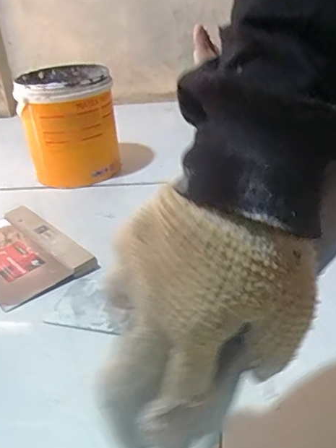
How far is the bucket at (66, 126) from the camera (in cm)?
81.4
